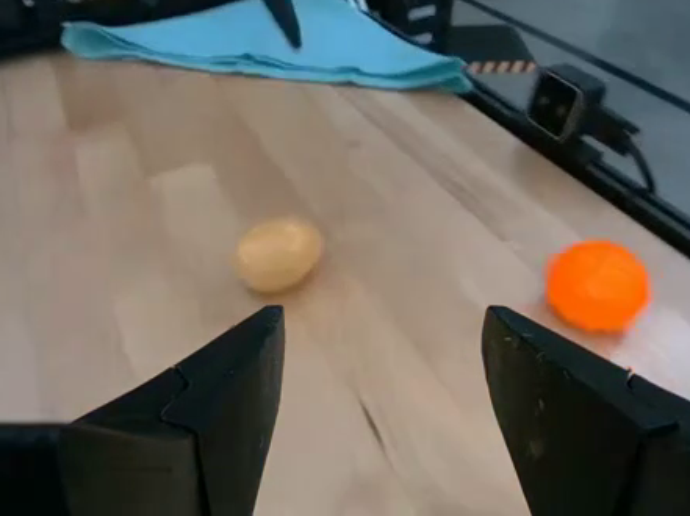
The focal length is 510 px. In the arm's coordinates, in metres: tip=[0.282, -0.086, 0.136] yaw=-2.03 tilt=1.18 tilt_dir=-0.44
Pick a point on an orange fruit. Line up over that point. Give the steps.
Orange fruit: pixel (596, 275)
Where the gripper would land: below the image
Gap right in the image ≈ 0.119 m
Gap up in the image ≈ 0.114 m
Image right, in the arm's axes = (cos(yaw), sin(yaw)) = (cos(-2.03), sin(-2.03)) = (-0.443, -0.896)
Image up, in the arm's axes = (-sin(yaw), cos(yaw)) = (0.896, -0.443)
Move = gap right * image right + gap up * image up = 0.119 * (-0.443, -0.896) + 0.114 * (0.896, -0.443) = (0.049, -0.157) m
Target = tip + move = (0.282, -0.086) + (0.049, -0.157) = (0.331, -0.243) m
Distance to move = sqrt(0.049^2 + (-0.157)^2) = 0.164 m
Lined up before the move (within 0.02 m)? 0.164 >= 0.02, so no
